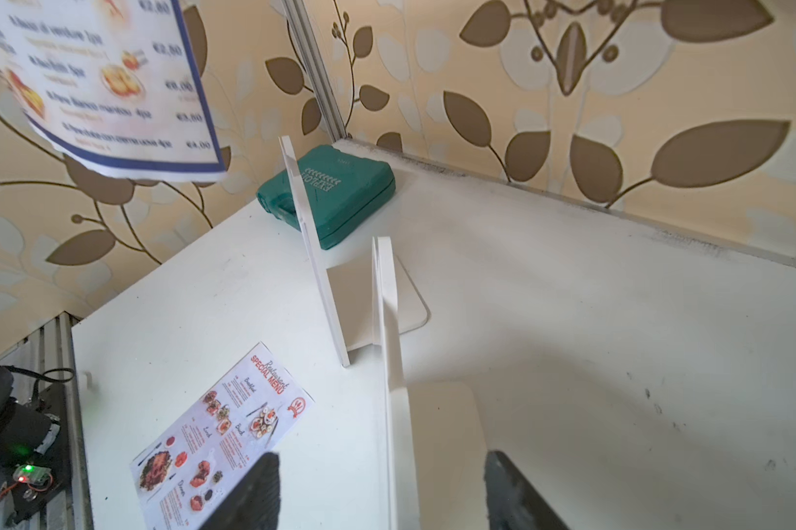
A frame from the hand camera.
1. The Special Menu @ [222, 444]: nearer than 30 centimeters to the end effector's fingertips?
no
